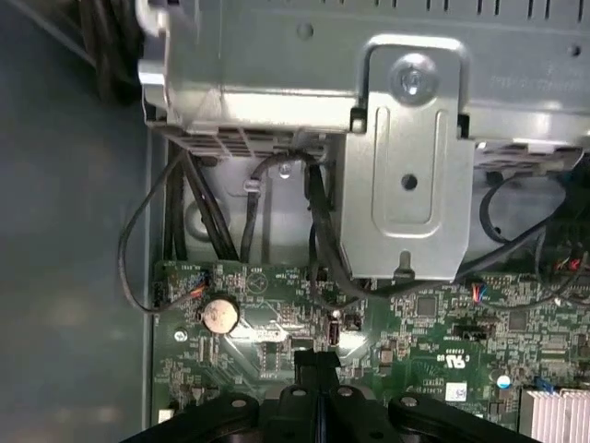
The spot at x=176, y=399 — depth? About 0.218 meters.
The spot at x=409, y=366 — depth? About 0.223 meters.
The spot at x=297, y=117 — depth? About 0.134 meters.
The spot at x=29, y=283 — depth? About 0.106 meters.
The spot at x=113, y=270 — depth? About 0.166 meters.
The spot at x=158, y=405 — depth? About 0.217 meters.
